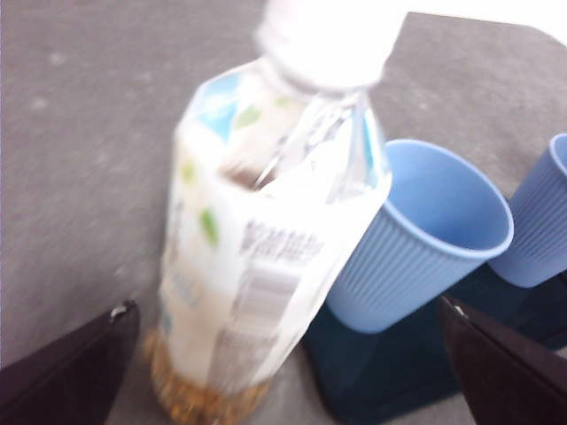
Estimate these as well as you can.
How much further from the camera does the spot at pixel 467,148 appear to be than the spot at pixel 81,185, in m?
about 0.185 m
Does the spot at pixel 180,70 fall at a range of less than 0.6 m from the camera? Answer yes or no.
yes
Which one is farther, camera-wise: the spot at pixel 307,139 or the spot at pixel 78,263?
the spot at pixel 78,263
